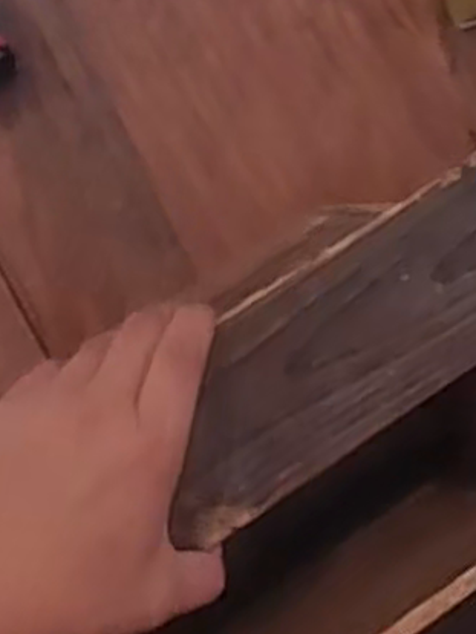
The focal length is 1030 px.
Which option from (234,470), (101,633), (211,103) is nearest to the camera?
(101,633)

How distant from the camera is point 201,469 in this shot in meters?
0.47

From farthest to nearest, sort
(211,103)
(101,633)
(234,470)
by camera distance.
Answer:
(211,103), (234,470), (101,633)

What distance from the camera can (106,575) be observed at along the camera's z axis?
42.3 centimetres

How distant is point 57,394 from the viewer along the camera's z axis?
0.44m

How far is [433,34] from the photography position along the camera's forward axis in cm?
65.5

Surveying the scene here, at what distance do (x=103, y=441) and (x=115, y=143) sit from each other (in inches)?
10.45

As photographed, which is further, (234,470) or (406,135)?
(406,135)

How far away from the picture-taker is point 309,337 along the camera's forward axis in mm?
471

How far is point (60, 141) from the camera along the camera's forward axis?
0.63 meters

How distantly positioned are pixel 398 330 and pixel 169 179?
0.22 metres

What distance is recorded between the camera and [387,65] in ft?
2.14

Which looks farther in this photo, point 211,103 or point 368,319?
point 211,103

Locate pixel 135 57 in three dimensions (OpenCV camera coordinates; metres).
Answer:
(-0.065, -0.163, 0.633)

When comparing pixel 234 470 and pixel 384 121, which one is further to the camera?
pixel 384 121

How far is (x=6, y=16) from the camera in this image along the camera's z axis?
62.5 centimetres

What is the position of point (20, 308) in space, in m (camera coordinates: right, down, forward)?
(-0.132, -0.006, 0.635)

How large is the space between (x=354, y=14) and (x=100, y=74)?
17.0cm

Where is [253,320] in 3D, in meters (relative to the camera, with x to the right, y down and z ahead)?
(0.007, 0.001, 0.467)

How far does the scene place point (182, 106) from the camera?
638mm

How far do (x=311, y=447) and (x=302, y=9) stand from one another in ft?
1.01

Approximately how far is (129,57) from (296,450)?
0.943 ft

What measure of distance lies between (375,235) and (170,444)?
13.3 centimetres
